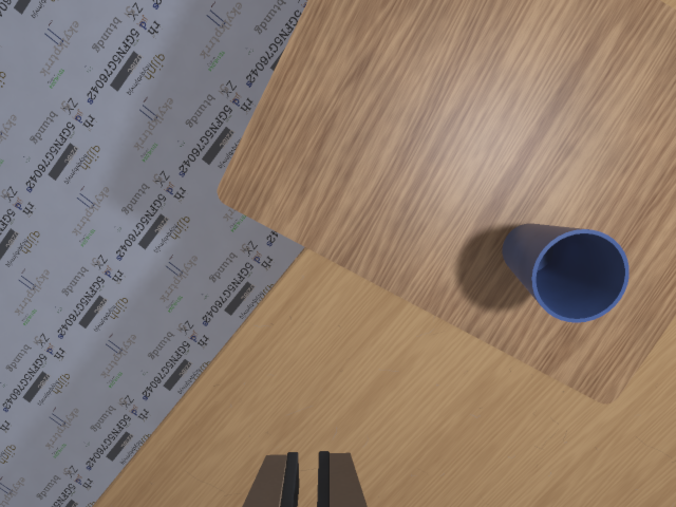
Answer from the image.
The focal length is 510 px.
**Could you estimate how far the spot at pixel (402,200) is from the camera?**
Approx. 47.7 cm.

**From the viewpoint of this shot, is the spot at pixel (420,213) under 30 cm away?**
Nope.

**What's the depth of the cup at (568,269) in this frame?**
Approx. 44.7 cm.

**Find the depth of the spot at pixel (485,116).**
Approx. 46.1 cm.

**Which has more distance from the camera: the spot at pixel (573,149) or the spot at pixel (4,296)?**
The spot at pixel (4,296).

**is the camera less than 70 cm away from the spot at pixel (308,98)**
Yep.

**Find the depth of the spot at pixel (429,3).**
Approx. 44.3 cm.

